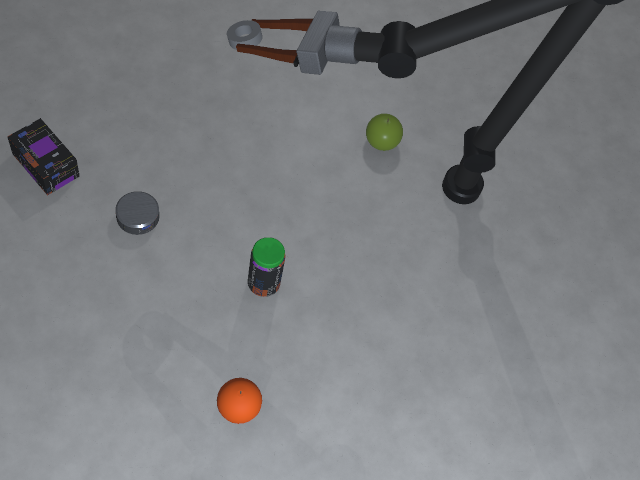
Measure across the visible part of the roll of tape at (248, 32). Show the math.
Real size ≈ 6.0 cm
Edges: (227, 37), (260, 30)
Size in the image = √((260 − 227)² + (37 − 30)²) = 34 px
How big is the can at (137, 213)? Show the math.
Real size ≈ 8.9 cm
Edges: (137, 191), (137, 234)
Size in the image = 234 − 191 = 43 px
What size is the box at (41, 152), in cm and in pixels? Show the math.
Real size ≈ 14.2 cm
Edges: (21, 129), (67, 183)
Size in the image = √((67 − 21)² + (183 − 129)²) = 71 px
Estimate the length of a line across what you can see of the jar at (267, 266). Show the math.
Real size ≈ 6.1 cm
Edges: (250, 263), (282, 270)
Size in the image = √((282 − 250)² + (270 − 263)²) = 33 px
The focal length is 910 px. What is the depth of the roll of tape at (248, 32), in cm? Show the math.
Distance from the camera = focal length × real size ÷ size in the image = 910 × 6.0 ÷ 34 = 160.6 cm
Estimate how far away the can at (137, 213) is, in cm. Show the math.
Distance from the camera = focal length × real size ÷ size in the image = 910 × 8.9 ÷ 43 = 188.3 cm
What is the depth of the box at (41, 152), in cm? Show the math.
Distance from the camera = focal length × real size ÷ size in the image = 910 × 14.2 ÷ 71 = 182.0 cm
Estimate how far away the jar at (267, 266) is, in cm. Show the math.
Distance from the camera = focal length × real size ÷ size in the image = 910 × 6.1 ÷ 33 = 168.2 cm
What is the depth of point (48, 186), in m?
1.808
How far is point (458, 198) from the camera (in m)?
1.924
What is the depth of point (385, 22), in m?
2.175
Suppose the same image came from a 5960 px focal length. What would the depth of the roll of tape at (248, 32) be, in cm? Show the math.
Distance from the camera = focal length × real size ÷ size in the image = 5960 × 6.0 ÷ 34 = 1051.8 cm
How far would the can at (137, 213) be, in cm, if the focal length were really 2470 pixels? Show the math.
Distance from the camera = focal length × real size ÷ size in the image = 2470 × 8.9 ÷ 43 = 511.2 cm
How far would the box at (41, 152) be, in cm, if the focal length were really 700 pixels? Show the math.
Distance from the camera = focal length × real size ÷ size in the image = 700 × 14.2 ÷ 71 = 140.0 cm
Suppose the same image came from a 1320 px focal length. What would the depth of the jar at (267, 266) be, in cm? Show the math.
Distance from the camera = focal length × real size ÷ size in the image = 1320 × 6.1 ÷ 33 = 244.0 cm
